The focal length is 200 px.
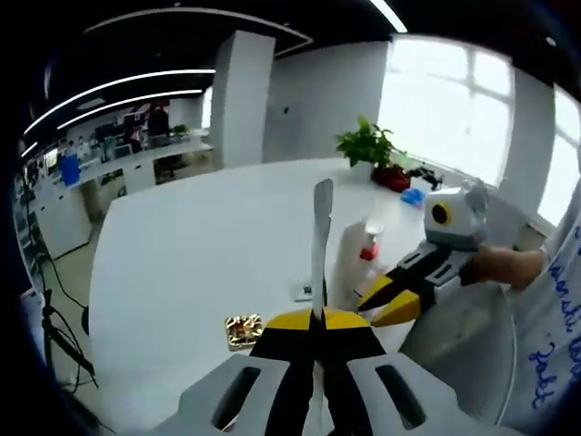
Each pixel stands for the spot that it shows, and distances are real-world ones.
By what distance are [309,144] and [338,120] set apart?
24.42 inches

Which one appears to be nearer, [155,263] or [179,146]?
[155,263]

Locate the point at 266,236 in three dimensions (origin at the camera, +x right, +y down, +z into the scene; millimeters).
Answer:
(-64, 50, 527)

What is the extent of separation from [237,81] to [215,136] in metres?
0.85

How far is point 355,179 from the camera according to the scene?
42.47 inches

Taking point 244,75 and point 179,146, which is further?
point 179,146

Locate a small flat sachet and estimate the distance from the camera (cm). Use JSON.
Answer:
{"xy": [303, 291], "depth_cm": 36.2}

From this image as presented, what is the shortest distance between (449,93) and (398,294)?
2461 mm

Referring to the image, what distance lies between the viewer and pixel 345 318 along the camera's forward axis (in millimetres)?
86

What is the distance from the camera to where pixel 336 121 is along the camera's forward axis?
2442mm

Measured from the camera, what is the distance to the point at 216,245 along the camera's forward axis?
47.6cm

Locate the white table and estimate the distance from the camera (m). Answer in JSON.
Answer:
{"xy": [190, 246], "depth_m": 0.462}

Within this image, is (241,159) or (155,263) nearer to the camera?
(155,263)

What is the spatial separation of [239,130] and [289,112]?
0.92m

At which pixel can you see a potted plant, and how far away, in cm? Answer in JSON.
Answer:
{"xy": [365, 144], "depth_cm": 99.8}

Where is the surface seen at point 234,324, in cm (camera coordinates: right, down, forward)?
(-9.8, 17.6, 28.6)

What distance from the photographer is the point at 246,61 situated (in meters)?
1.97

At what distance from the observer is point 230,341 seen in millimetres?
256

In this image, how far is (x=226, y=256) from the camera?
44.1cm

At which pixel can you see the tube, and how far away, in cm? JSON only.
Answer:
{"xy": [369, 249], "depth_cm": 27.0}

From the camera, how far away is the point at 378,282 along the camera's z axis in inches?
7.65
